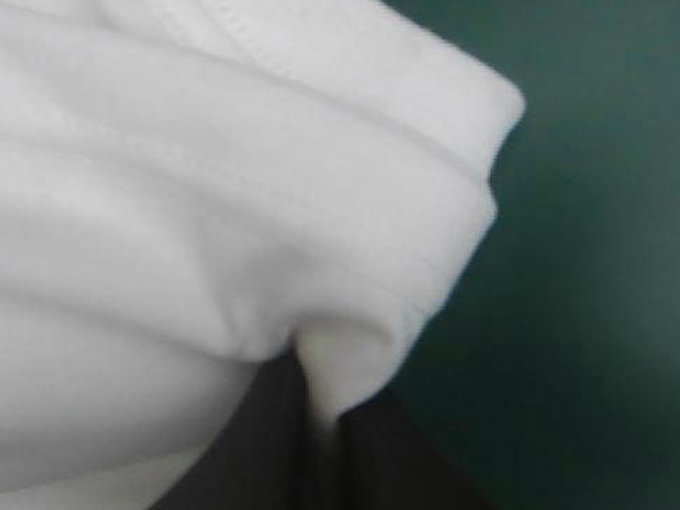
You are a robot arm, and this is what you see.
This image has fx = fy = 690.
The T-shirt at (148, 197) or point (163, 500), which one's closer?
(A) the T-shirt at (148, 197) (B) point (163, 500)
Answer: (B) point (163, 500)
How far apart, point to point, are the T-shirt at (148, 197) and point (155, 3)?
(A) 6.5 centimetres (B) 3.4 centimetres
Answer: (B) 3.4 centimetres
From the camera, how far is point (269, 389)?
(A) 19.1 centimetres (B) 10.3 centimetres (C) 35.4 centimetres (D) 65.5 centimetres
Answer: (B) 10.3 centimetres
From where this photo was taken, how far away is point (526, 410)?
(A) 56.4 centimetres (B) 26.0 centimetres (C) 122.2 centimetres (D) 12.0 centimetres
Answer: (D) 12.0 centimetres
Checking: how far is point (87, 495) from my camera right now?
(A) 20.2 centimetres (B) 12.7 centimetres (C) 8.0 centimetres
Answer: (B) 12.7 centimetres
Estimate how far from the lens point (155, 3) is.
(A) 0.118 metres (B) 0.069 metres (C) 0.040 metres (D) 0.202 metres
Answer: (A) 0.118 metres
